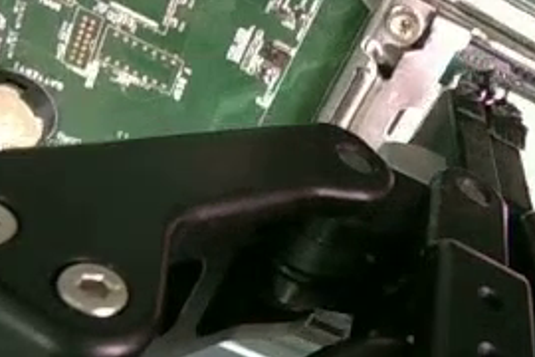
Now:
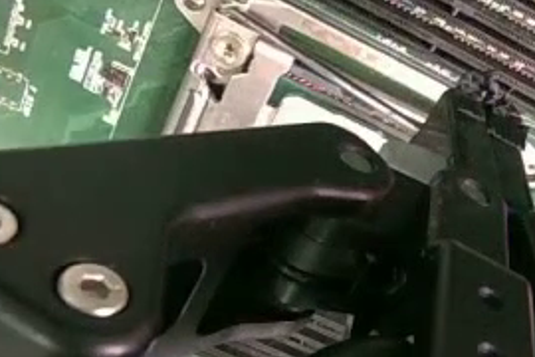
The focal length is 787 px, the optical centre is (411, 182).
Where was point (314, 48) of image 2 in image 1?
[489, 24]
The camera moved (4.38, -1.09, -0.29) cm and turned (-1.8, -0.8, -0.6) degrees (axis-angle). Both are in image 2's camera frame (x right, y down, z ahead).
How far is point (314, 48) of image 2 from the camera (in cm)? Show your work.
In image 1: (489, 24)
Lens distortion: small
Without the rotation = (489, 24) rotated by (1.8, 0.8, 0.6) degrees = (502, -1)
Disparity in x = 502 - 314 = 188 px
Pixels from centre = 502 - 411 = 91 px
Depth = (focal length · move right - pixels from centre · move ahead) / disparity = (787 · 4.38 - 91 · (-0.29)) / 188 = (3447.06 - (-26.39)) / 188 = 3473.45 / 188 = 18.5 cm
